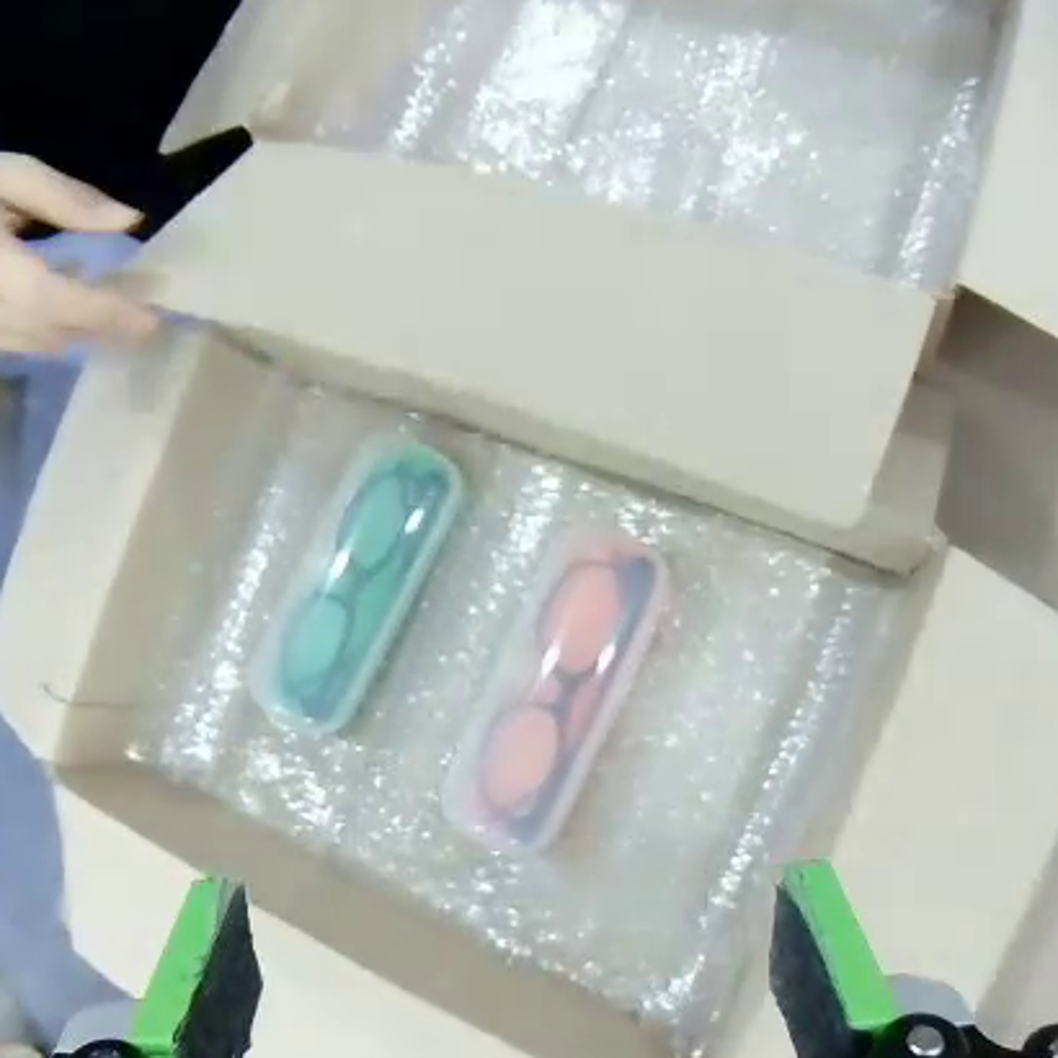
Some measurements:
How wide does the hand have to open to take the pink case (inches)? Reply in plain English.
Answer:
roughly 2.5 in
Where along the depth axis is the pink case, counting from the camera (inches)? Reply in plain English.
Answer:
I'd say 18.3 in.
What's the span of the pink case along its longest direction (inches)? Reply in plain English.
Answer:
Somewhere around 6.6 in.
